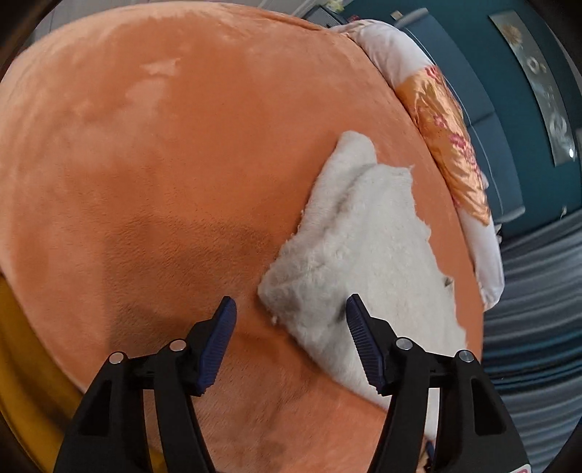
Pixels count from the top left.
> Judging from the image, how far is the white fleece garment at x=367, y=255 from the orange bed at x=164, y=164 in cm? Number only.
14.6
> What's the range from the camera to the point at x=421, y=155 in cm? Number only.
56.2
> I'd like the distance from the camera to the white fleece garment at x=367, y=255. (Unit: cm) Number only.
15.9
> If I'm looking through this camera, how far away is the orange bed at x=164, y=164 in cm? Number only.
9.9
